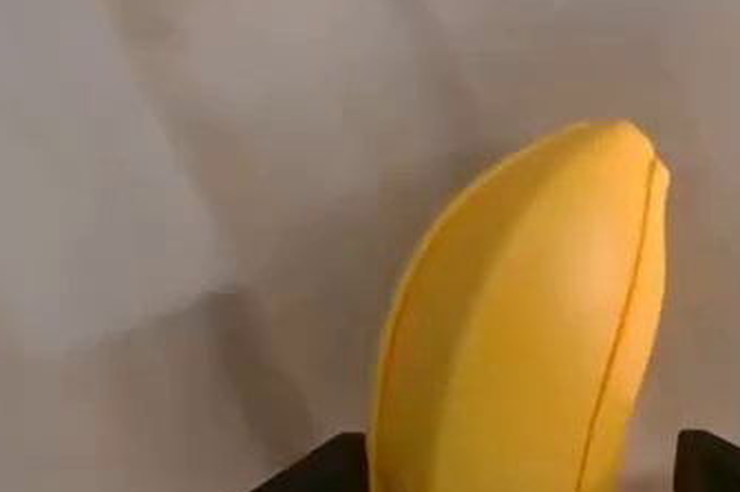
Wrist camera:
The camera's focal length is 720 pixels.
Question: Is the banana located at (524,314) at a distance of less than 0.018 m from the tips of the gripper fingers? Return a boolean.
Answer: false

